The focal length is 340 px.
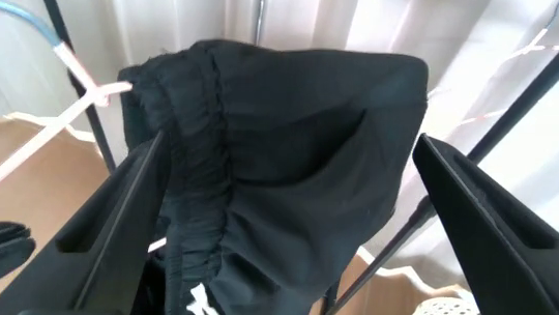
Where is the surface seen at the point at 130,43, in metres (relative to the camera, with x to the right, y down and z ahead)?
(-0.390, -0.300, 0.857)

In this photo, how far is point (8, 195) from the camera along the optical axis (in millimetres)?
1373

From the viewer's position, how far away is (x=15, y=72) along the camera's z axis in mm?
1122

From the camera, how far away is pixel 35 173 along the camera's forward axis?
1.467 metres

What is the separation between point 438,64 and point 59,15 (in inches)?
36.68

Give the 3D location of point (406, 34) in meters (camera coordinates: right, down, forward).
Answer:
(0.244, -0.236, 0.646)

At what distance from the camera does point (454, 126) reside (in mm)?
782

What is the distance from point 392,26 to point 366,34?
0.051 meters

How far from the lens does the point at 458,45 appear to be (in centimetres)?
62.5

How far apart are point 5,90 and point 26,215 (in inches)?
19.97

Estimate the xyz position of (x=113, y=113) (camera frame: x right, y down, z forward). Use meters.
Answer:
(-0.572, -0.152, 1.121)

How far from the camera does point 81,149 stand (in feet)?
5.182

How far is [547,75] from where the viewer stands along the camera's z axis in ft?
1.275

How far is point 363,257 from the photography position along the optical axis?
1.421 metres

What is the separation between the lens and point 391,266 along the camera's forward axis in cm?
140.1
